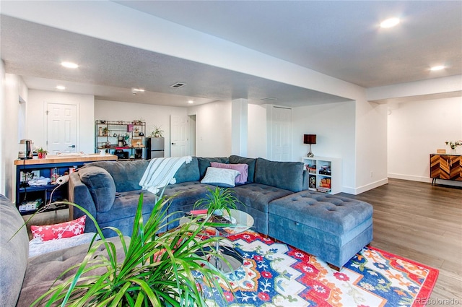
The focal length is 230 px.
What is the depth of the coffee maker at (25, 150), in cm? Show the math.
Endpoints: (25, 139), (25, 159)
True size ≈ 33.5 cm
Apparent size = 159 − 139 = 20 px
Depth = focal length × true size ÷ apparent size = 230 × 33.5 ÷ 20 = 385.2 cm
